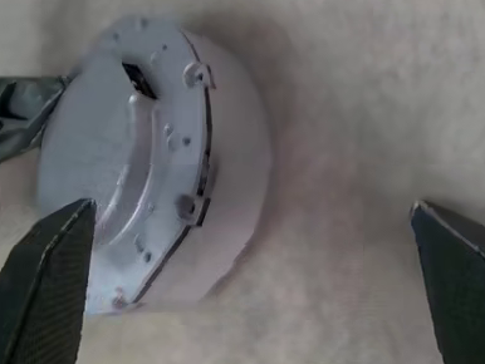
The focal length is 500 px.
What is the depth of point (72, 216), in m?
0.09
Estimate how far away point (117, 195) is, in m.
0.12
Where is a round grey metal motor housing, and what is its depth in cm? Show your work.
Location: (156, 134)
Opposite edges: (154, 19), (154, 304)
Size in pixels = 304 − 19 = 285 px
Real size ≈ 7.8 cm
Distance from the camera = focal length × real size ÷ size in pixels = 500 × 7.8 ÷ 285 = 13.7 cm
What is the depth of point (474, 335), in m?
0.08
